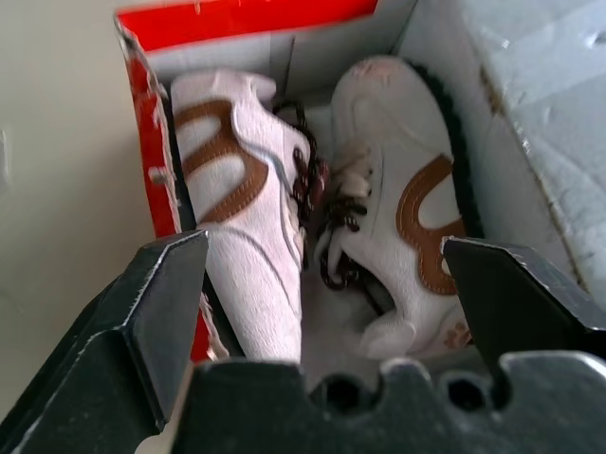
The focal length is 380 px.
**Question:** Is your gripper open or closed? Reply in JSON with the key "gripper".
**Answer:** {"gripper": "open"}

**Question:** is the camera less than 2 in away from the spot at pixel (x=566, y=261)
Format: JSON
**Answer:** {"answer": false}

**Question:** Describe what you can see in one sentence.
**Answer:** A pair of pale shoes with brown trim and dark laces lies in an open box with a red edge, with the black jaws of my gripper in front.

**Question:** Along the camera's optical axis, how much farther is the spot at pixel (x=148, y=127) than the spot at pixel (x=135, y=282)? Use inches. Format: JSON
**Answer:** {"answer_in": 3.0}

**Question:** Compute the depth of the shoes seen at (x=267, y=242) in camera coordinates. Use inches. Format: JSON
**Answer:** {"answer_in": 5.9}

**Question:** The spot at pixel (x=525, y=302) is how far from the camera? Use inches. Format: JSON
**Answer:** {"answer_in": 2.8}

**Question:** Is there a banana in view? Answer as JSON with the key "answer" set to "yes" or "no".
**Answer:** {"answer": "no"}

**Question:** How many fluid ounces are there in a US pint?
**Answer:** There are 16 US fluid ounces in a US pint.

